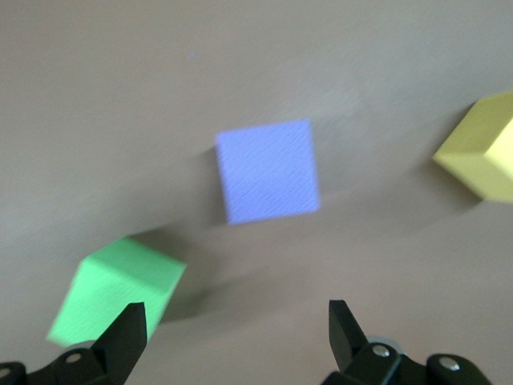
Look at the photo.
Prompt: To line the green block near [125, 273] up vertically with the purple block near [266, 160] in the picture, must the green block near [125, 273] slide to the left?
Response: no

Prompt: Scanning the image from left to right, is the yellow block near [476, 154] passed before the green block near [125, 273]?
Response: no

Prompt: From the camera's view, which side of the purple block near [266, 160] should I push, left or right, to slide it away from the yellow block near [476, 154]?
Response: right

